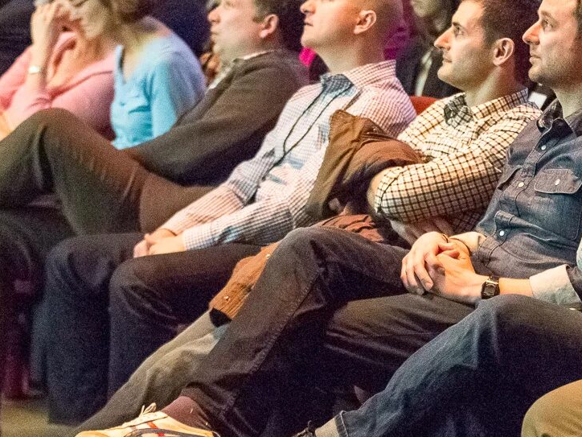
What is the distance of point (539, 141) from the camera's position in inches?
230

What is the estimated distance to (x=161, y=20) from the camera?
970 centimetres

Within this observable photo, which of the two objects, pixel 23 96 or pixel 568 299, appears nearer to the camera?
pixel 568 299

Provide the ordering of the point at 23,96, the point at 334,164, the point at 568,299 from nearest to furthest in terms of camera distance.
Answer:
the point at 568,299
the point at 334,164
the point at 23,96

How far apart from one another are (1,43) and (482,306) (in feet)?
14.9

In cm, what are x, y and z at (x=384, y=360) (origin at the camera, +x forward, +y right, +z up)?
(558, 15, -22)

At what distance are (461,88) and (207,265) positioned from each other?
72 cm

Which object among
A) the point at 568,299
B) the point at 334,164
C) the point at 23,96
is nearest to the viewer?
the point at 568,299

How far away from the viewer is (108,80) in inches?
334

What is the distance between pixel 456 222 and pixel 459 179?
103mm

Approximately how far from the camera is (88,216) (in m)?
7.49

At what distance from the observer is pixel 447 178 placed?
6.07 m

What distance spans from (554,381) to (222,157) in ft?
8.78

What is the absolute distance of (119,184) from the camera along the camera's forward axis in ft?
24.5

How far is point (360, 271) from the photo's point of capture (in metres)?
5.70

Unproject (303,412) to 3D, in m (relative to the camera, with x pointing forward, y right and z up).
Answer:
(5.74, 0.02, -0.31)

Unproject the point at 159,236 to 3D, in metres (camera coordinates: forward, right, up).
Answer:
(7.19, -0.27, -0.04)

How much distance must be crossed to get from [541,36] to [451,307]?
1.90 feet

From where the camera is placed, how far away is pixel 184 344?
620 cm

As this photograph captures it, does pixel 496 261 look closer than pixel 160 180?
Yes

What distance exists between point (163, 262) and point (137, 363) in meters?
0.21

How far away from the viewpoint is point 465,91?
6444 mm

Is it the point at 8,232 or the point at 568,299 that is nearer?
the point at 568,299
